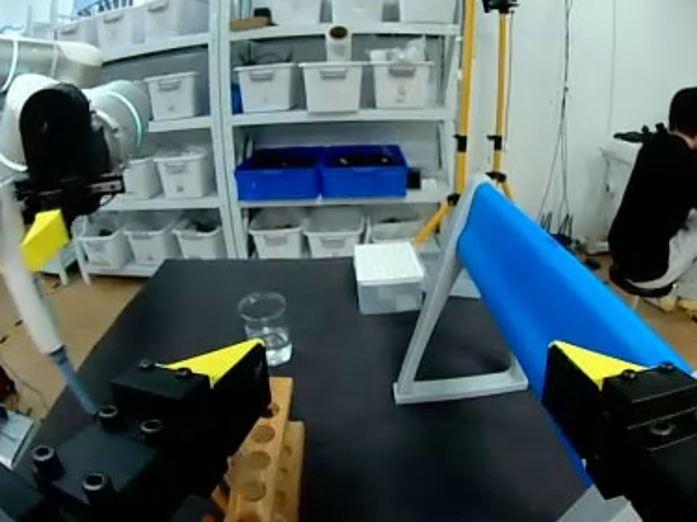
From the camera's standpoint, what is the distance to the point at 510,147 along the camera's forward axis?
7.511 ft

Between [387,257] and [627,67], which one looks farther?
[627,67]

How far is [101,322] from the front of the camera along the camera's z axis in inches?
73.80

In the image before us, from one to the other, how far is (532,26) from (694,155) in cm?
146.5

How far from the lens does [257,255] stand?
2206mm

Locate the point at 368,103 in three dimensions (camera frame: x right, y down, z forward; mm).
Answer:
(86, -762, 1794)

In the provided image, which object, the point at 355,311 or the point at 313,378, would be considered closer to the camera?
the point at 313,378

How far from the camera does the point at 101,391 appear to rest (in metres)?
0.453

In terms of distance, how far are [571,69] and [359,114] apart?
1.538 meters

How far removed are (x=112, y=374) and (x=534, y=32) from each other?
2.621 metres

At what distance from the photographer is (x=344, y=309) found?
2.117ft

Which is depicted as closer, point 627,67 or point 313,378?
point 313,378

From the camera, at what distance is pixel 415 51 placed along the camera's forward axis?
1.494 m

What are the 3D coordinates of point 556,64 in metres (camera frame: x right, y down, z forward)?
(1.312, -1.248, 2.021)

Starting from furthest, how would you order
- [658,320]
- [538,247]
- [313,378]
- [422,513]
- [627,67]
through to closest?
[627,67] > [658,320] > [313,378] > [422,513] > [538,247]

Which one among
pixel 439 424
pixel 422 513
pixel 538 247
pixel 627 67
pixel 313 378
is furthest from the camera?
pixel 627 67

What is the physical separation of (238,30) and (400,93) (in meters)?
0.851

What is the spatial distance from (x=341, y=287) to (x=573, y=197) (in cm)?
239.5

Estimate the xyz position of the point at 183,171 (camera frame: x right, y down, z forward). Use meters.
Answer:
(-0.870, -0.430, 1.874)

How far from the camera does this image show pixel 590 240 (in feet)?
8.110

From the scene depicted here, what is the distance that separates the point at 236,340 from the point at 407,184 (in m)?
1.547

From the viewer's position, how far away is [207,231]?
2161 millimetres

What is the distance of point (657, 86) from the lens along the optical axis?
201.4 centimetres
